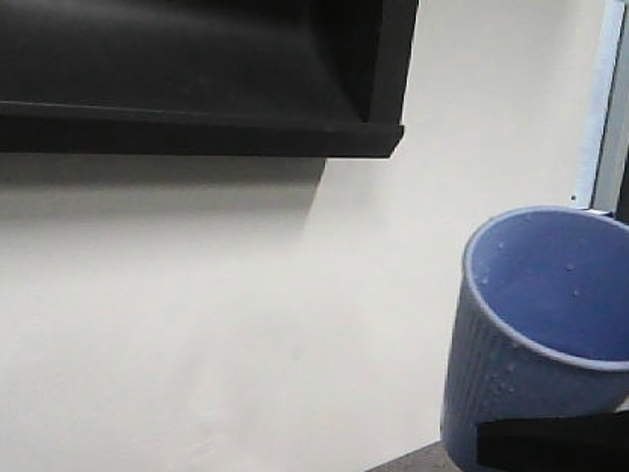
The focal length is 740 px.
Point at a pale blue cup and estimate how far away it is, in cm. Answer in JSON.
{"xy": [575, 306], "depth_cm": 30.3}
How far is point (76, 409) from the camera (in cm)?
47.3
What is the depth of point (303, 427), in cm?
62.5
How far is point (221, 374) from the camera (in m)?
0.55
